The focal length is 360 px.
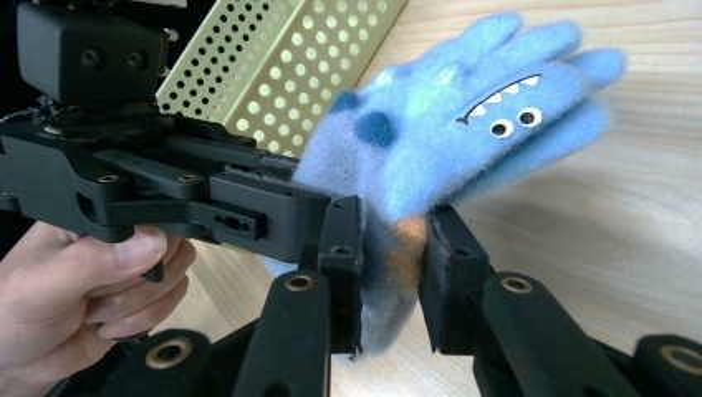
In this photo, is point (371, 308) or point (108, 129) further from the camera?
point (108, 129)

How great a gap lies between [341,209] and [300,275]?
0.028 meters

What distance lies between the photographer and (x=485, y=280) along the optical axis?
2.68 inches

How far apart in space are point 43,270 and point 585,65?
0.197 metres

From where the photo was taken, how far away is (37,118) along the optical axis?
15.0cm

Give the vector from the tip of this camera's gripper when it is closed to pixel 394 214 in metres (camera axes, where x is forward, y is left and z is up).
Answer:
(-0.020, -0.003, 0.005)

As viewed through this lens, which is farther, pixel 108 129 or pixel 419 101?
pixel 108 129

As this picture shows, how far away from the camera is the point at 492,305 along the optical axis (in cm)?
6.2

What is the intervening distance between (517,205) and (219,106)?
37.0 cm

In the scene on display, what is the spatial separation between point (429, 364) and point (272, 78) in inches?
8.28

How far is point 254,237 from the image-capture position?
11.3 centimetres

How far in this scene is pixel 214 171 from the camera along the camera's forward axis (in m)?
0.164

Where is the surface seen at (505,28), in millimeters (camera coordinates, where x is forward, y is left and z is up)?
(94, -41, 45)

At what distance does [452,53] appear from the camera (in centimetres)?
10.0

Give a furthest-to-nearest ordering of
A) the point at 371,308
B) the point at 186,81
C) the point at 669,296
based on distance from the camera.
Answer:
the point at 186,81
the point at 669,296
the point at 371,308

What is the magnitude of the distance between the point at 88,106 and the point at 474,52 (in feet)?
0.528

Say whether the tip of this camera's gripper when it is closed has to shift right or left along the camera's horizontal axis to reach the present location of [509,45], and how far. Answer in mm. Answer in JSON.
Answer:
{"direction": "right", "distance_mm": 31}

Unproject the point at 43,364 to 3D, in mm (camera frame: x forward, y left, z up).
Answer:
(161, 138, -75)

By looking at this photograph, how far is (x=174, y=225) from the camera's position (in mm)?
131

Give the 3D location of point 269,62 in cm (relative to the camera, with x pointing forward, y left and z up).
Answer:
(25.2, 5.7, 9.7)

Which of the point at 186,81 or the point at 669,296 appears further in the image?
the point at 186,81

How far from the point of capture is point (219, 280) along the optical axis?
0.322 meters

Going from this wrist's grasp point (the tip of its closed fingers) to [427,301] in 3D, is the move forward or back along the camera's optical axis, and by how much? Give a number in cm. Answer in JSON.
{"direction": "back", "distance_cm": 2.7}

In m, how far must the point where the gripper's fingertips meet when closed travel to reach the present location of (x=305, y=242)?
0.025

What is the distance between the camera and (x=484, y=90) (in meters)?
0.087

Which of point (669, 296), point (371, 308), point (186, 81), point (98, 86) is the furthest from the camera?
point (186, 81)
